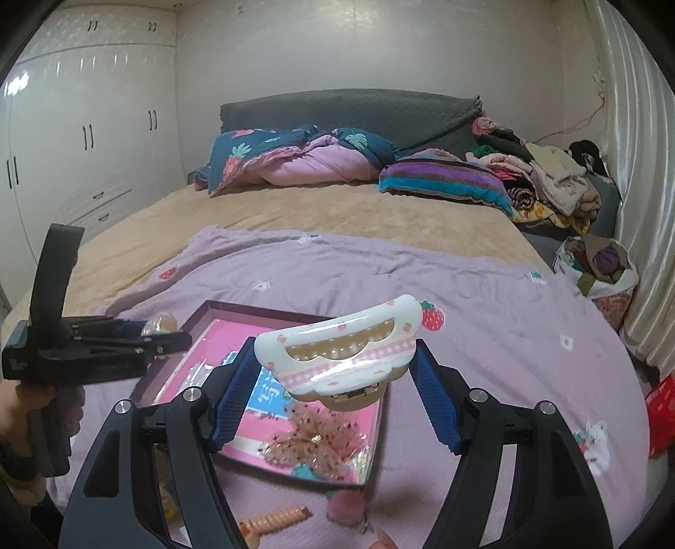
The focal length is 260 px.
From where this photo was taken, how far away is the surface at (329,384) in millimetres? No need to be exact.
94 millimetres.
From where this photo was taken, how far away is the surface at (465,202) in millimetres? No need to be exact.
991 millimetres.
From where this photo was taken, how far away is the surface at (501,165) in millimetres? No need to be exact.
1161 millimetres.
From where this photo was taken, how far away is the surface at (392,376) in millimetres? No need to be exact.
97 millimetres.
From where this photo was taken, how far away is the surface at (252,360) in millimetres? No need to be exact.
100 millimetres.
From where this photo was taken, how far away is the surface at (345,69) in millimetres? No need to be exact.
1608 millimetres.
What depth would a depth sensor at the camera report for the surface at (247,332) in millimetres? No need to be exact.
393 millimetres.
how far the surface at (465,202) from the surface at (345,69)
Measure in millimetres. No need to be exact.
1581 millimetres.
